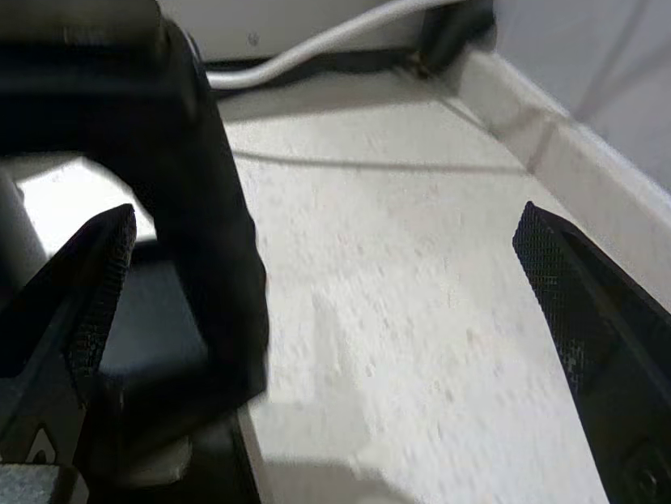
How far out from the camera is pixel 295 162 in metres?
0.372

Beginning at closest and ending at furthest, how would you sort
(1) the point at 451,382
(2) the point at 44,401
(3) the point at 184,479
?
(2) the point at 44,401 < (3) the point at 184,479 < (1) the point at 451,382

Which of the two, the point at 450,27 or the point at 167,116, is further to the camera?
the point at 450,27

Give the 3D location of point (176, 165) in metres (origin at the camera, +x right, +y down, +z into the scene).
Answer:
(-0.027, -0.015, 0.087)

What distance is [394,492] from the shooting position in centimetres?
22.3

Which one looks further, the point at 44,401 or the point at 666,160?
the point at 666,160

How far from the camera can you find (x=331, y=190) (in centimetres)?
36.0

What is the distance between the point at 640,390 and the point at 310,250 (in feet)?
0.804

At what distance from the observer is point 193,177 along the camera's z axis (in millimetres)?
90

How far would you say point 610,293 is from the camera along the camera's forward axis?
9.7cm

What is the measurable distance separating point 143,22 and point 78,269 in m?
0.046

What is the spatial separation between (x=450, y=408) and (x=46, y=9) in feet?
0.768

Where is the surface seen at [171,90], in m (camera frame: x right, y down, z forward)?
(-0.025, -0.025, 0.078)

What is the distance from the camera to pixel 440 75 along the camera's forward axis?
19.57 inches

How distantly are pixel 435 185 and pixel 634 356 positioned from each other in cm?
30.6

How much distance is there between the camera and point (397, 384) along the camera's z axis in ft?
0.856

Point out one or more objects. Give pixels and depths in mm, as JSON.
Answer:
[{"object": "handle", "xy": [208, 216], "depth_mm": 97}]

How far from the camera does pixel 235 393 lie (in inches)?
5.74
